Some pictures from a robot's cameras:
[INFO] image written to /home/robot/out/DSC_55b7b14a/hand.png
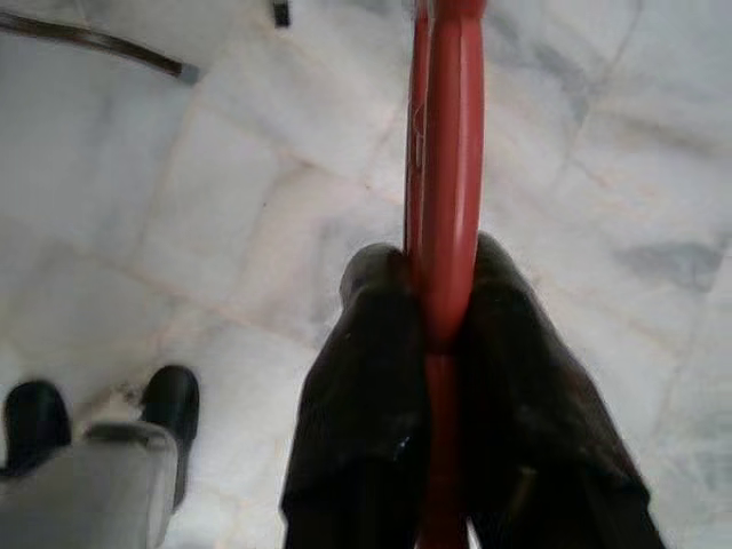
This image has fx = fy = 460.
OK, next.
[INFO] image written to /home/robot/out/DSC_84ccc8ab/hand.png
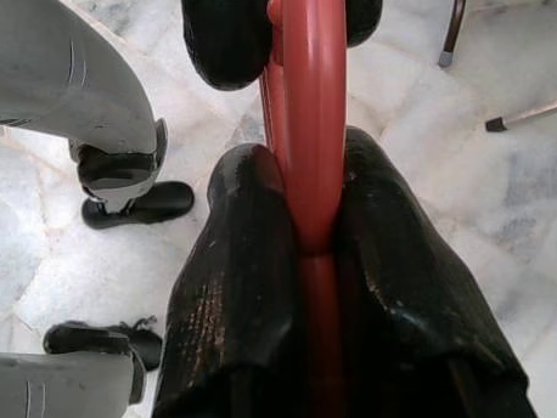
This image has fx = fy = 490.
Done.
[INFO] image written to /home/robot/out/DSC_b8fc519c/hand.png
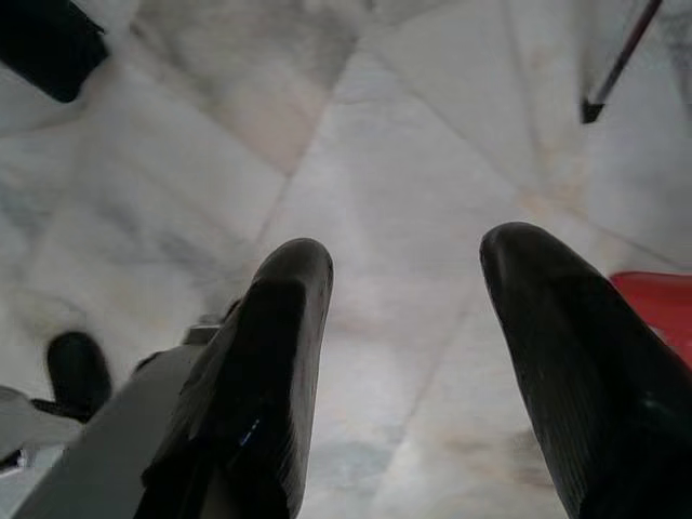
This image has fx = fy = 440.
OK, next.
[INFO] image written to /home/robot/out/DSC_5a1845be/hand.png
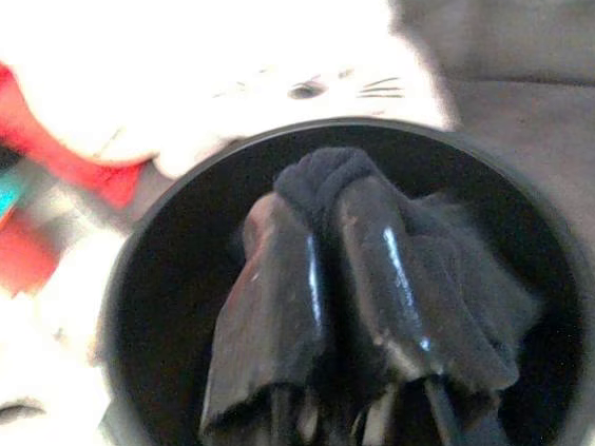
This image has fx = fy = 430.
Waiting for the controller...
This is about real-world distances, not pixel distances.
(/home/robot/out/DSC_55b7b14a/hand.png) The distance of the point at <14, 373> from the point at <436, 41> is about 0.70 metres.
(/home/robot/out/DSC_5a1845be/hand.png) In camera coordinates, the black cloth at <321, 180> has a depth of 0.09 metres.
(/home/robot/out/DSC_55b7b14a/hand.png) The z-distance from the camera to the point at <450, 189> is 0.07 metres.
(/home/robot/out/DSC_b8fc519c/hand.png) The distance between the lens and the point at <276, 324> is 0.06 metres.
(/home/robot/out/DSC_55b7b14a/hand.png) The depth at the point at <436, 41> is 0.07 metres.
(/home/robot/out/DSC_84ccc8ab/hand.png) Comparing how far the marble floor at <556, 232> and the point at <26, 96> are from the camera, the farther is the marble floor at <556, 232>.
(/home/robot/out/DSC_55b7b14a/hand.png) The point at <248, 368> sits 0.62 metres from the camera.
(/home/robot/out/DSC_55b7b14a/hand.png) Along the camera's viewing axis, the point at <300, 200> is 0.66 metres out.
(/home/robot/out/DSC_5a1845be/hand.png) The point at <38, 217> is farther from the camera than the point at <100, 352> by 0.54 metres.
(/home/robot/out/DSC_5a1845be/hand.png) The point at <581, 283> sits 0.20 metres from the camera.
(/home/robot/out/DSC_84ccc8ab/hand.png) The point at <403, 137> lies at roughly 0.89 metres from the camera.
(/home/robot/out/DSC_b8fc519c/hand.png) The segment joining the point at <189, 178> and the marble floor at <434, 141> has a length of 0.35 metres.
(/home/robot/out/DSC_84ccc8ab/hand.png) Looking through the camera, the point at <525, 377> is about 0.07 metres away.
